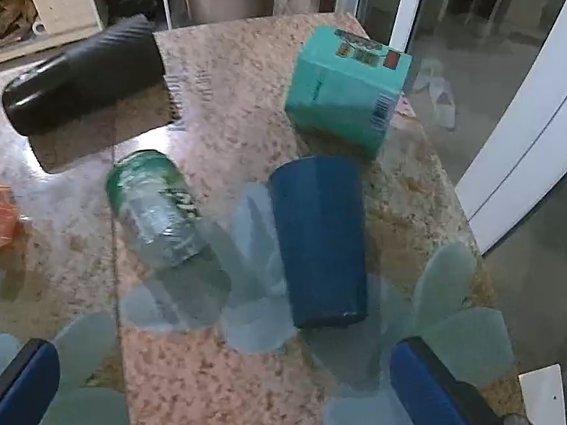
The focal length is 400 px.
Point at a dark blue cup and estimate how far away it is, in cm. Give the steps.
Position in the image: (320, 239)
Edge pixels: (279, 248), (365, 236)
Span in pixels = sqrt((365 - 279)^2 + (248 - 236)^2) = 87 px
True span ≈ 6.3 cm
Depth = focal length * true span / span in pixels = 400 * 6.3 / 87 = 29.0 cm
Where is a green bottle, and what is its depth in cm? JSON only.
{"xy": [159, 213], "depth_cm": 28.1}
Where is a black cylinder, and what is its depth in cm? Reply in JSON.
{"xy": [85, 84], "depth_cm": 36.8}
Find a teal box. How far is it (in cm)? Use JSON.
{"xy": [345, 91], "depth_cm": 29.9}
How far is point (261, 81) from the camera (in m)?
0.421
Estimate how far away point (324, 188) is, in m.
0.275
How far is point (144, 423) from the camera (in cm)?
27.0
